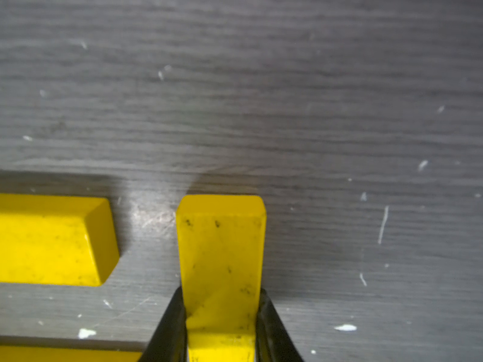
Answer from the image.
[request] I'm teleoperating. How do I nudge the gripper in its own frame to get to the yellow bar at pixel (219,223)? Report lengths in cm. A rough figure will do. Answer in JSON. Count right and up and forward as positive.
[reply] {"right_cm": 0, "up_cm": 5, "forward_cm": -1}
